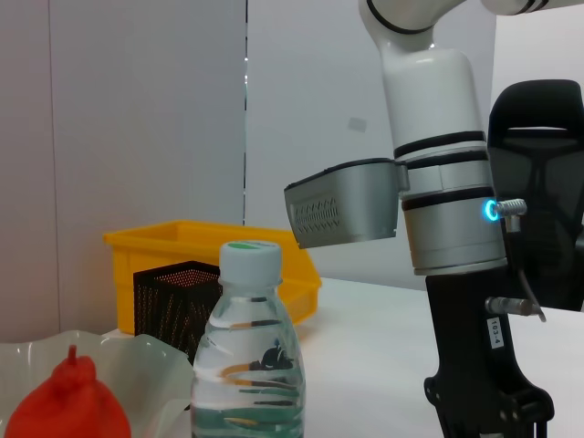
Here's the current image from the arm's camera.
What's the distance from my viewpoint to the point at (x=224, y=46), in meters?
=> 0.896 m
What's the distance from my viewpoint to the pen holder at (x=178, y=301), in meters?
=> 0.467 m
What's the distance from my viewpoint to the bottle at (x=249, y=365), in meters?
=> 0.265 m
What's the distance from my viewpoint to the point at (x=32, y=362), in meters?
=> 0.480 m
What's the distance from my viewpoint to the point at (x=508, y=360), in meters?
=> 0.337 m
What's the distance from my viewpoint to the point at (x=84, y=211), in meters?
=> 0.663 m
